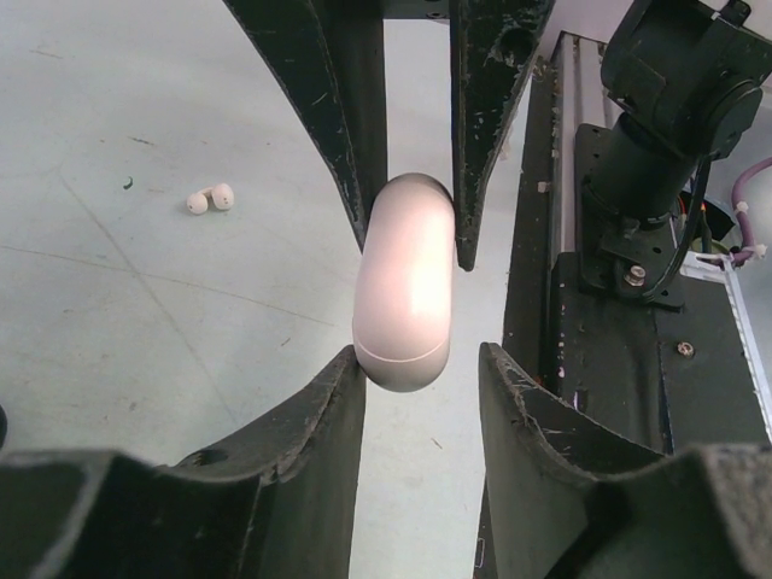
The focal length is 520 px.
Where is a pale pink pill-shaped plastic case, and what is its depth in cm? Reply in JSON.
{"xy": [403, 290], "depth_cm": 12.1}
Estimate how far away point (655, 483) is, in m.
0.039
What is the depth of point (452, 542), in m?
0.224
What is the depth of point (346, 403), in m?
0.109
